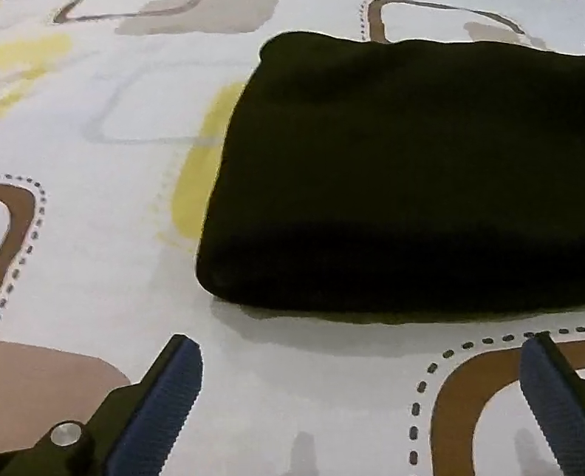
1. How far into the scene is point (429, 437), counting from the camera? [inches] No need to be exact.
7
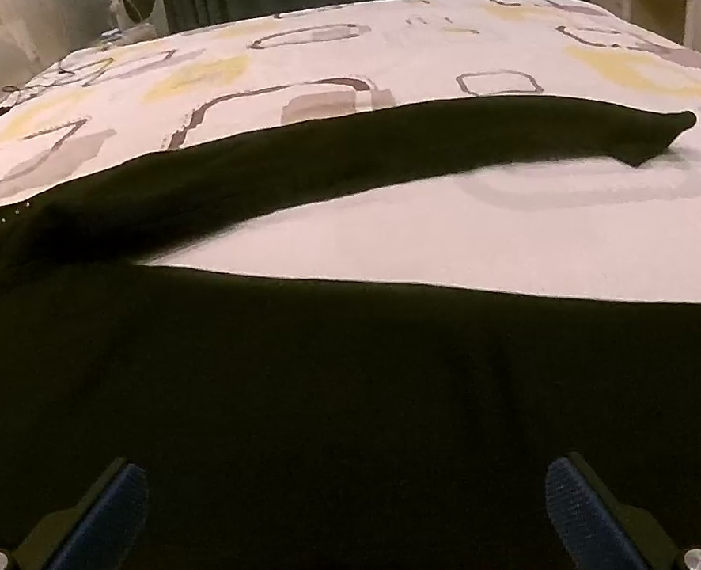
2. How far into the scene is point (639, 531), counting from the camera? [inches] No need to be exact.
3
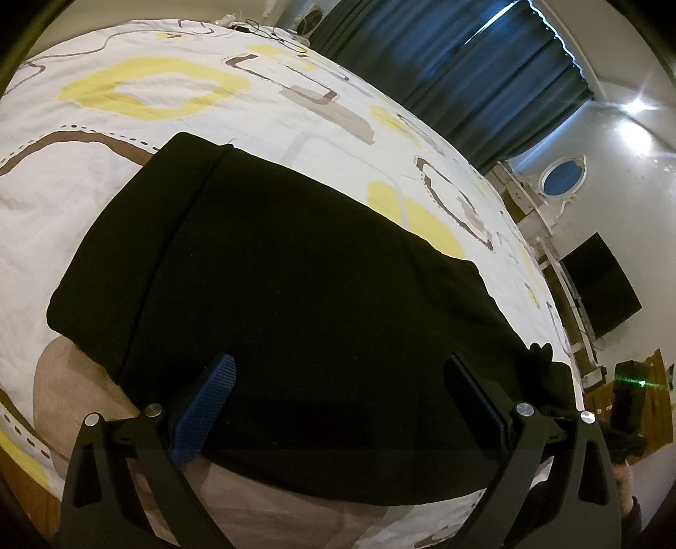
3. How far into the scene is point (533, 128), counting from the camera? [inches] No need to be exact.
84
